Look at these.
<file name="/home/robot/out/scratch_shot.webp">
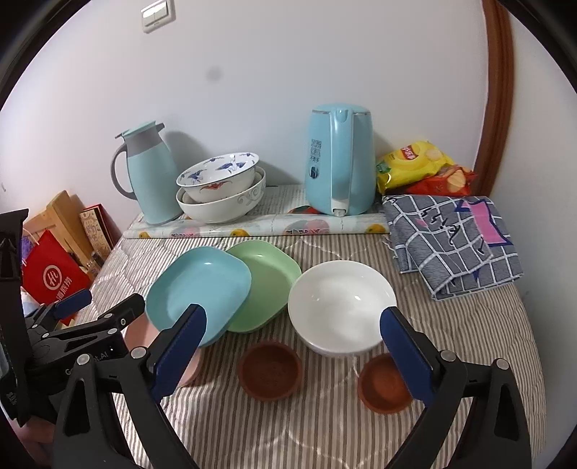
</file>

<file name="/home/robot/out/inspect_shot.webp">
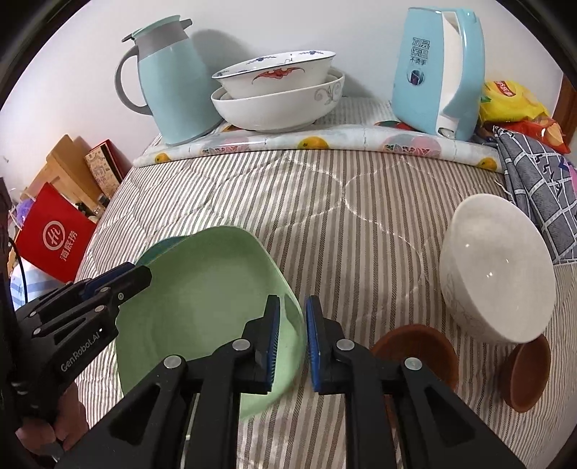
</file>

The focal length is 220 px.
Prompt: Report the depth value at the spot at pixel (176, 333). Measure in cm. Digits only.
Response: 14.7

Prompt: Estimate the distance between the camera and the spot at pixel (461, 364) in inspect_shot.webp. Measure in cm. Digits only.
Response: 12.3

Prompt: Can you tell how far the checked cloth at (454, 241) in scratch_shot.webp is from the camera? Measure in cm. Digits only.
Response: 30.3

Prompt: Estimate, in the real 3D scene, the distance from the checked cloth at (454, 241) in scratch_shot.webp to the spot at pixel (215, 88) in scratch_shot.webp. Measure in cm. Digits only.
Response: 57.2

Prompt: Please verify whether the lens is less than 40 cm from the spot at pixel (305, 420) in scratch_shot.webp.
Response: yes

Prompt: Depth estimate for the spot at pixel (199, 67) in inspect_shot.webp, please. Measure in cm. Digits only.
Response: 24.9

